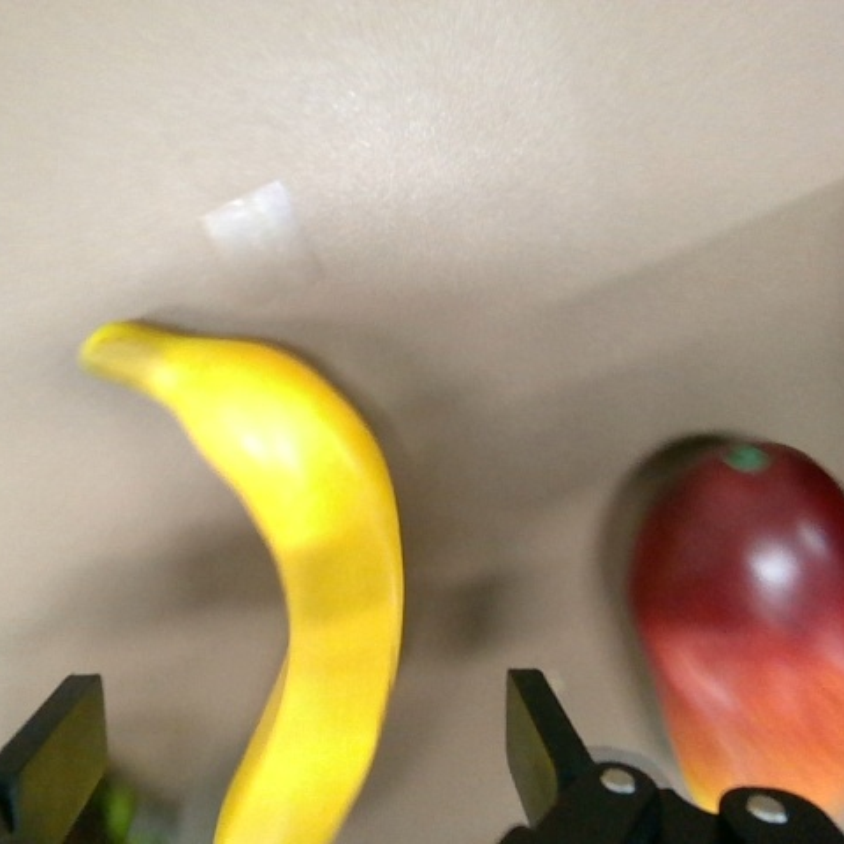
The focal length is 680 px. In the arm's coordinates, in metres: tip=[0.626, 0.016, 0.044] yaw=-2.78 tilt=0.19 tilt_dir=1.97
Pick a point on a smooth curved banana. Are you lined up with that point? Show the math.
Smooth curved banana: pixel (313, 582)
Going straight down, the gripper lands at: (311, 653)
Error right in the picture ~ 0.001 m
Error up in the picture ~ 0.020 m
Picture right, in the arm's axes = (cos(yaw), sin(yaw)) = (cos(-2.78), sin(-2.78)) = (-0.935, -0.354)
Picture up, in the arm's axes = (-sin(yaw), cos(yaw)) = (0.354, -0.935)
Move = error right * picture right + error up * picture up = 0.001 * (-0.935, -0.354) + 0.020 * (0.354, -0.935) = (0.006, -0.019) m
Goal = tip + move = (0.626, 0.016) + (0.006, -0.019) = (0.632, -0.003) m
Distance to move = sqrt(0.006**2 + (-0.019)**2) = 0.01992 m
Lined up (within 0.02 m)? 0.01992 < 0.02, so yes
